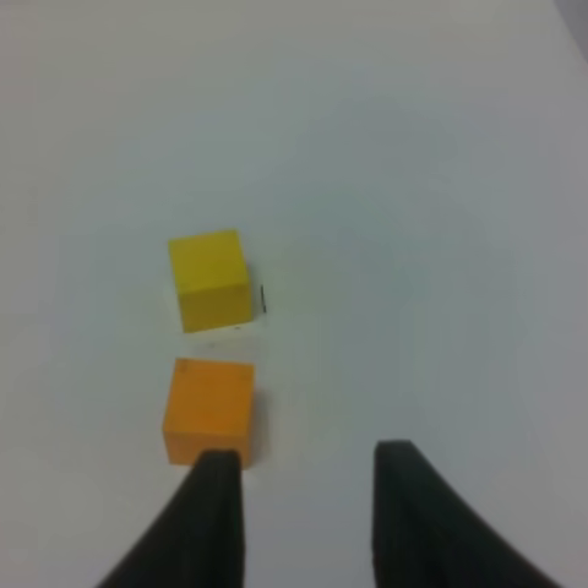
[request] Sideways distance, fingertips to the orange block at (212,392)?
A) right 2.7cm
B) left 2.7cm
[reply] B
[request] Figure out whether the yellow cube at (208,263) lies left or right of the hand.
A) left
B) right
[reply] A
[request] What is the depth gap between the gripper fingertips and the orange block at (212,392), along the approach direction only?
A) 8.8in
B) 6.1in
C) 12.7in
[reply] A
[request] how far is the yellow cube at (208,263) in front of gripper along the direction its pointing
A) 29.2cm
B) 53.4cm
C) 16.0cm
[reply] A
